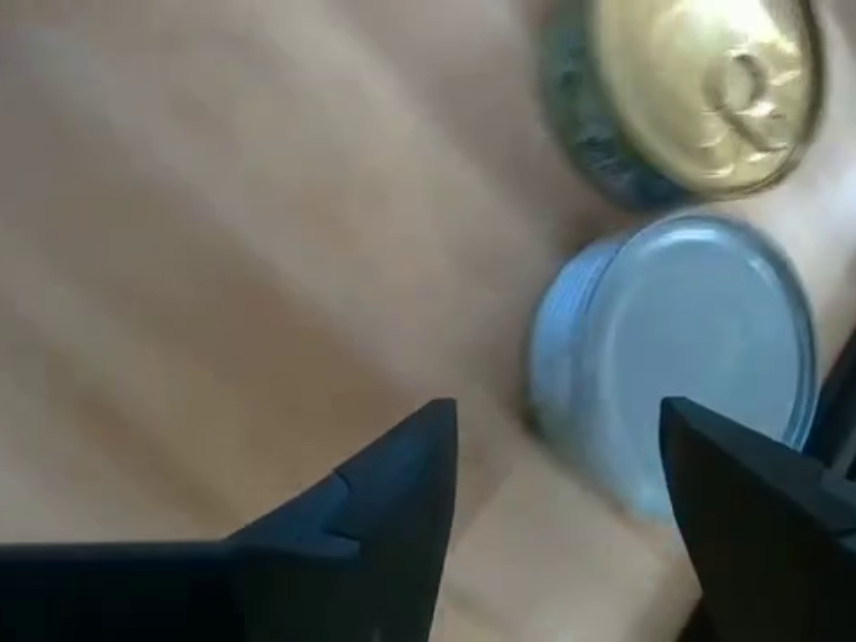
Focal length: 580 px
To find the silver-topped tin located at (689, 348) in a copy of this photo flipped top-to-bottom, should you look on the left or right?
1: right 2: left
1
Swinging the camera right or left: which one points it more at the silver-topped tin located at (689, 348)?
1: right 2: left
1
